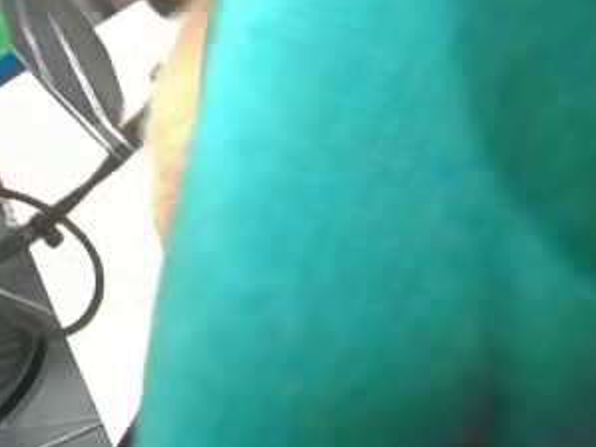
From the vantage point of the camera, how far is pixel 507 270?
5.4 cm

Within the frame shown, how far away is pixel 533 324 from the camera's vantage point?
5.4 centimetres

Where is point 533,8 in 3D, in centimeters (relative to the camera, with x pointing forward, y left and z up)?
(5.3, -1.5, 1.4)

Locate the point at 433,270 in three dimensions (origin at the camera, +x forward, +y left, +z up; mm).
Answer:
(54, -9, -3)

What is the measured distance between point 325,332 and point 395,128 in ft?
0.047

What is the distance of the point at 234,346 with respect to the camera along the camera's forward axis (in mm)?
53

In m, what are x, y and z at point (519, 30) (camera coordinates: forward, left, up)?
(0.053, -0.014, 0.012)

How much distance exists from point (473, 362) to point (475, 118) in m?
0.016

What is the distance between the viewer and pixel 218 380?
0.053 metres

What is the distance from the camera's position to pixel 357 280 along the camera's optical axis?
5.3cm

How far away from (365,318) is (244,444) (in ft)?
0.039

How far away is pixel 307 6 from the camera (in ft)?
0.175

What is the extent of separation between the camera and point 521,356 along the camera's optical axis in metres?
0.055

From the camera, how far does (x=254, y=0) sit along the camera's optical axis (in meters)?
0.054

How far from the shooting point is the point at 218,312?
53 mm

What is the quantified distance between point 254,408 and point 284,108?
20 mm
